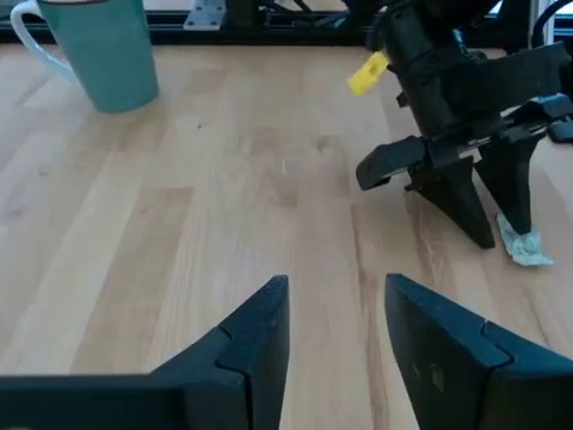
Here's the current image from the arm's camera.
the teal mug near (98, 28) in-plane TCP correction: 8 inches to the left, 4 inches up
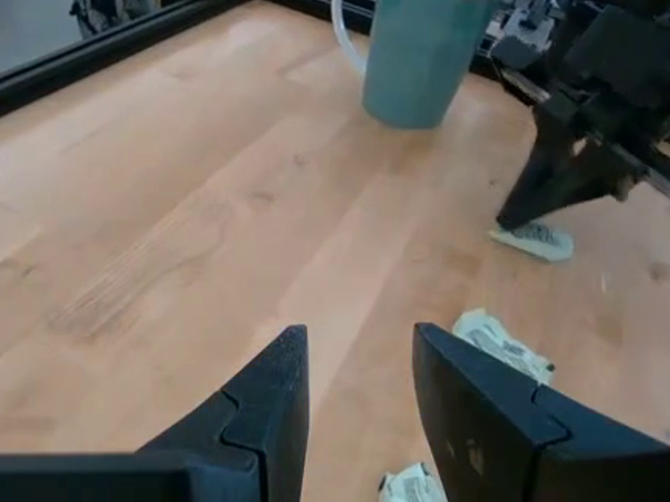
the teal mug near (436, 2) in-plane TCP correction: 3 inches to the right, 4 inches up
